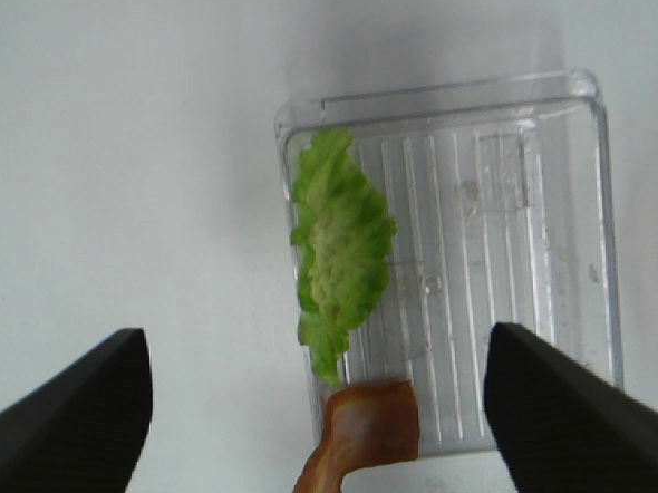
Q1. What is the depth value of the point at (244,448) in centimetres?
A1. approx. 29.3 centimetres

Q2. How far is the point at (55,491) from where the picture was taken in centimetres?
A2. approx. 8.0 centimetres

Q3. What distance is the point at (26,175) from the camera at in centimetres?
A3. approx. 26.6 centimetres

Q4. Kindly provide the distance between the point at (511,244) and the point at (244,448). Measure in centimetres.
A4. approx. 17.3 centimetres

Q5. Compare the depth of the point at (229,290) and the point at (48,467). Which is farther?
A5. the point at (229,290)

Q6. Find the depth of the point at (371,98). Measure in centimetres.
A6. approx. 26.7 centimetres

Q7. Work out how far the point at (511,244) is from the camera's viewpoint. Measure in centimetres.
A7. approx. 28.1 centimetres

